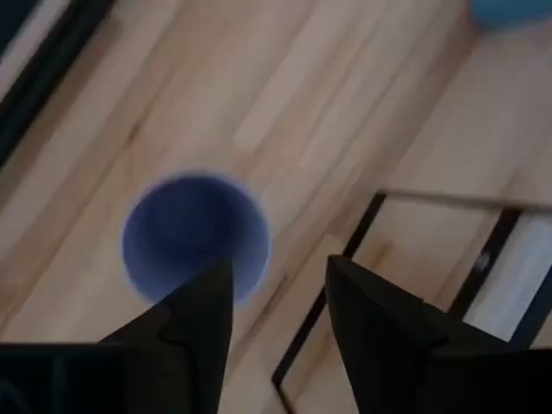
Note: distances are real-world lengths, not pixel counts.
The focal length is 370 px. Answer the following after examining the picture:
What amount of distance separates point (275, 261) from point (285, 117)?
126 millimetres

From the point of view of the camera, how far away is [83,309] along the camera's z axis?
295 mm

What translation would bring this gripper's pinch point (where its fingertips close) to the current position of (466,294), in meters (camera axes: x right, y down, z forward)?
(0.104, 0.030, 0.105)

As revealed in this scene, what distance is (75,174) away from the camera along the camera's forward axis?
28.5cm

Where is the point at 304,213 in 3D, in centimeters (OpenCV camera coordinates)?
(2.5, 0.6, 33.6)

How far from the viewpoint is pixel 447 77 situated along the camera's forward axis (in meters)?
0.36

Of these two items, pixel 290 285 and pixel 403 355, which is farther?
pixel 290 285

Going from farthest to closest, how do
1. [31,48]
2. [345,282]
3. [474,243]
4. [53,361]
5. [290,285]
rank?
[474,243]
[290,285]
[31,48]
[345,282]
[53,361]

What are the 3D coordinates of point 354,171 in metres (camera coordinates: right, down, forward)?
(0.071, -0.032, 0.344)

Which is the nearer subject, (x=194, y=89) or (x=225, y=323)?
(x=225, y=323)

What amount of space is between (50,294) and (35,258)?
0.105 feet

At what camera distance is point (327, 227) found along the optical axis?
34.2 cm

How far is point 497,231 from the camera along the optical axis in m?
0.22

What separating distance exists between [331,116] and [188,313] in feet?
0.96

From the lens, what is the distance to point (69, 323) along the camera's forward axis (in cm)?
29.3

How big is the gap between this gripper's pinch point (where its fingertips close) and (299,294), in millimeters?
240

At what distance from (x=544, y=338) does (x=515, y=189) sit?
17.1cm

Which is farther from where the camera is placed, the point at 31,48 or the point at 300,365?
the point at 300,365

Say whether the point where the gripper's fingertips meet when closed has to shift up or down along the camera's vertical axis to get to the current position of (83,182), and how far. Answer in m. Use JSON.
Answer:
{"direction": "up", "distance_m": 0.040}

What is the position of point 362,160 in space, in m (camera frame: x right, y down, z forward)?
(0.079, -0.042, 0.345)

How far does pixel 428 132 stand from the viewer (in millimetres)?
359

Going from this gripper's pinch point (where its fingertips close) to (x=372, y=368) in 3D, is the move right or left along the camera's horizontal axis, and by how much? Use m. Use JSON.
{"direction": "right", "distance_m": 0.018}

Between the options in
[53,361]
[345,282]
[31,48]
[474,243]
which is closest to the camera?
[53,361]

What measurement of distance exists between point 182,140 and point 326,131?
12.6 cm

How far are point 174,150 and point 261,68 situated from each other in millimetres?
101

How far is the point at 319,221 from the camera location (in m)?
0.34

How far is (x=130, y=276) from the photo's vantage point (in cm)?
17.8
